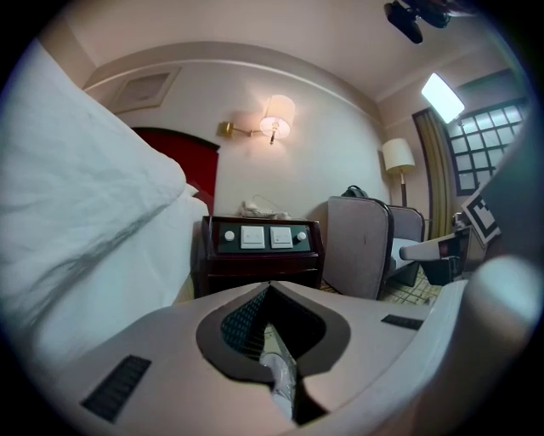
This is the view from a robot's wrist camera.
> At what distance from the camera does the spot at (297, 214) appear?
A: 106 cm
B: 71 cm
A
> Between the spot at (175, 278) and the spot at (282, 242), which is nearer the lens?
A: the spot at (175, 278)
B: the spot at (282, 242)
A
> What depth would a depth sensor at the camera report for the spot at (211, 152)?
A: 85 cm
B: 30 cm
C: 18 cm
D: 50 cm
A
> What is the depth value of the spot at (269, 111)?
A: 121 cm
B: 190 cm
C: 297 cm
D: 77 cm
D
